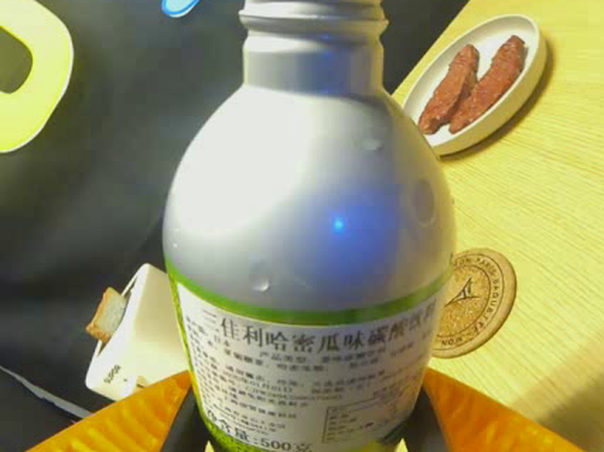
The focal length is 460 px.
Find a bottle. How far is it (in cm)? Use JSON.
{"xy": [309, 257], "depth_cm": 7.6}
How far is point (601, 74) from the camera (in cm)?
35.4
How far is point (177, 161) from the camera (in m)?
0.73
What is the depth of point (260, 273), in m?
0.08
